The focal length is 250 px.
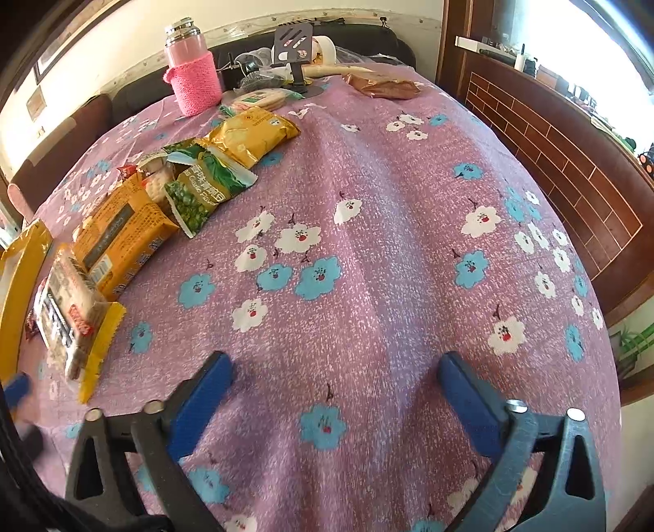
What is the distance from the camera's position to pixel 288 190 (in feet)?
0.551

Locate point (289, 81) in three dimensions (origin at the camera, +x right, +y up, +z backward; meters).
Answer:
(-0.070, 0.316, -0.301)

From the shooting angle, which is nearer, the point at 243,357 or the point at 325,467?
the point at 325,467

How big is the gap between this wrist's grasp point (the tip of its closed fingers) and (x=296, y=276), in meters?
0.045

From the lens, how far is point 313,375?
0.106m

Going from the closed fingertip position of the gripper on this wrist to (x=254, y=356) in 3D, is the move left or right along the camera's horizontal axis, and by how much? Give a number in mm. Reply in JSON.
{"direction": "left", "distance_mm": 39}

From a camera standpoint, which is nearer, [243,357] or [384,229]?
[243,357]

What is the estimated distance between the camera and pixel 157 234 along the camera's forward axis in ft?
0.444

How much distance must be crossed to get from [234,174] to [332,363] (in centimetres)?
15.7

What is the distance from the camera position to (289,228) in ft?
0.496

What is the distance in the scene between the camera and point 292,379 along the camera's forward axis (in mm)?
107

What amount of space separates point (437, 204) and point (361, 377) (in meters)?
0.120

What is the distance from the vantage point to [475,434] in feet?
0.215

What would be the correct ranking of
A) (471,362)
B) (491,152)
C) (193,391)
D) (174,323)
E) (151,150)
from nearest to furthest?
(193,391), (471,362), (174,323), (491,152), (151,150)

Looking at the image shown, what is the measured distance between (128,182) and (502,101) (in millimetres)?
1079

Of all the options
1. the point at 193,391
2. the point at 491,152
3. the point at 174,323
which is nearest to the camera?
the point at 193,391

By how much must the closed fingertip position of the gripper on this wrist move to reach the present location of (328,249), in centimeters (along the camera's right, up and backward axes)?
(-0.4, 5.4, -1.2)

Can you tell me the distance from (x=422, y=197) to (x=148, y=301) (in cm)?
19.5

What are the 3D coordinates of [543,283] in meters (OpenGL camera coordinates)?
(0.124, -0.001, -0.111)

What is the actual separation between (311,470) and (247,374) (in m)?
0.053

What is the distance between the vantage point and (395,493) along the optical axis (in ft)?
0.242

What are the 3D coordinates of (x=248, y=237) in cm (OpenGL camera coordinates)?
(-5.4, 2.8, -15.1)

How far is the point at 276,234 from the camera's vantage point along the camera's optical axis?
0.149 m

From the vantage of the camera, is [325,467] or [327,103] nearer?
[325,467]

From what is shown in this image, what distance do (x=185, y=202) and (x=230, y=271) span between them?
0.215 feet

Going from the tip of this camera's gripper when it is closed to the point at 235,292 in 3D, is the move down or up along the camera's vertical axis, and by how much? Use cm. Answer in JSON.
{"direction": "up", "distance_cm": 3.0}

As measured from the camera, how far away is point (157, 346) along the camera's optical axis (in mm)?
115
